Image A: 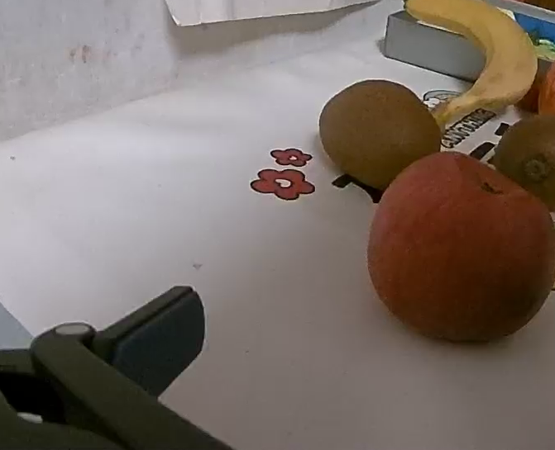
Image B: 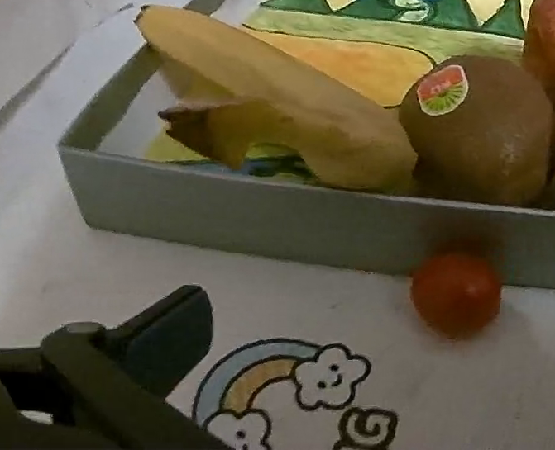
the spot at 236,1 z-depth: 13.3 in.
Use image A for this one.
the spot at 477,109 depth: 15.0 in.
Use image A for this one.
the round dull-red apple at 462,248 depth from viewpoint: 7.4 in.
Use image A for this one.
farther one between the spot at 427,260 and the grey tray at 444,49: The grey tray at 444,49.
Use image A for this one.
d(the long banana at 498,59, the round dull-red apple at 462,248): 10.0 in.
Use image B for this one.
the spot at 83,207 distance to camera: 8.6 in.
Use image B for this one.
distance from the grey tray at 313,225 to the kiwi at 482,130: 2.4 in.
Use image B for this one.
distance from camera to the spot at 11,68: 9.2 in.
